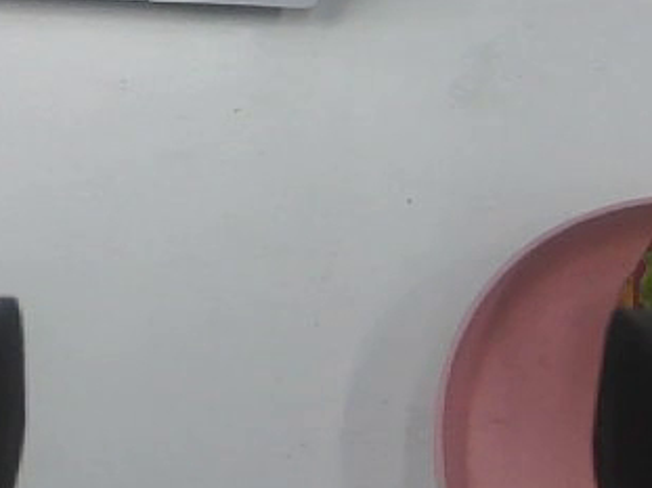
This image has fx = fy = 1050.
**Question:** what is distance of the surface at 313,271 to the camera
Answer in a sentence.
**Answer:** From the viewpoint of this photo, the surface at 313,271 is 0.448 metres away.

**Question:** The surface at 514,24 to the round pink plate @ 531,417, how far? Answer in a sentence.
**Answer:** From the surface at 514,24 to the round pink plate @ 531,417 it is 0.222 metres.

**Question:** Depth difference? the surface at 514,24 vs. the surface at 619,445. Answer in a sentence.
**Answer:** Measured from the camera, the surface at 514,24 sits behind the surface at 619,445 by 0.412 metres.

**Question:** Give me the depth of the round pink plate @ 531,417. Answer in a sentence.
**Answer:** In this image, the depth of the round pink plate @ 531,417 is roughly 0.397 metres.

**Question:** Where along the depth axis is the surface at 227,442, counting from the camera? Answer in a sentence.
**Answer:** From where the picture was taken, the surface at 227,442 is about 0.406 metres away.

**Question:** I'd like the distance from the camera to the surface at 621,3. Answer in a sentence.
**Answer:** The estimated depth of the surface at 621,3 from the camera is 0.533 metres.

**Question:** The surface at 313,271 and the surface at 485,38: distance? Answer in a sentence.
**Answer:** The surface at 313,271 and the surface at 485,38 are 0.164 metres apart.

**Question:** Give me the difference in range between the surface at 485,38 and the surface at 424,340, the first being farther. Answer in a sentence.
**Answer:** The camera's distance to the surface at 485,38 is greater than its distance to the surface at 424,340 by 0.103 metres.

